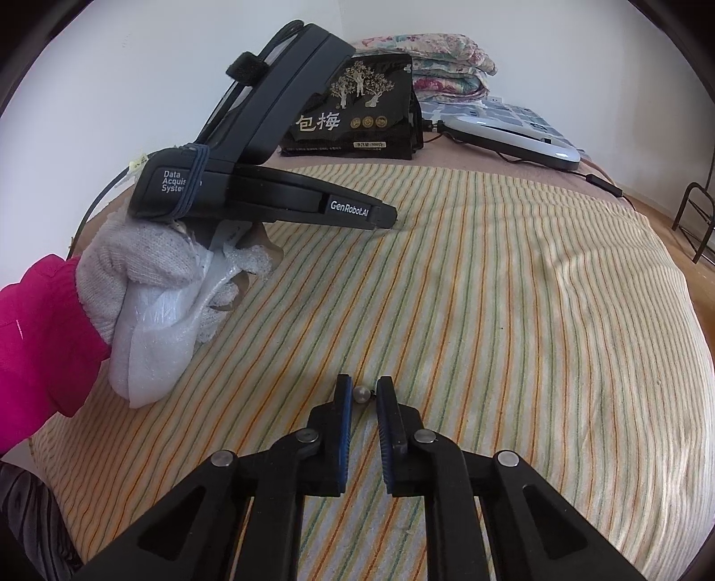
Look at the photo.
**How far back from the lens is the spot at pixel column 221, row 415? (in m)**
0.124 m

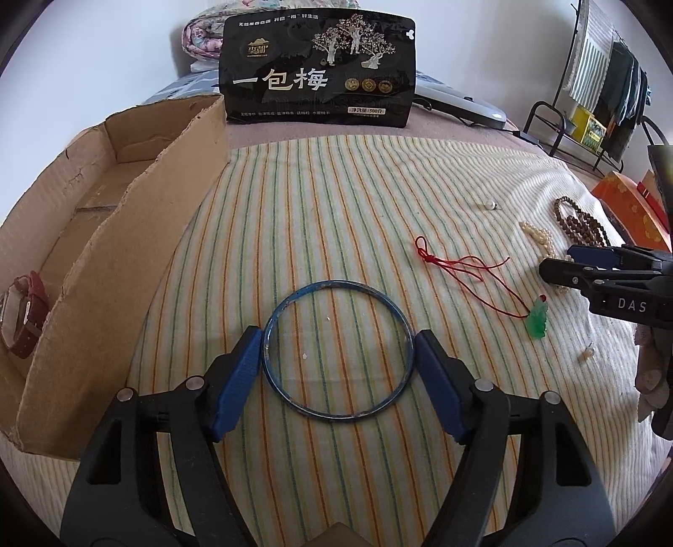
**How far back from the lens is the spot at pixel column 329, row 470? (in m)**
0.080 m

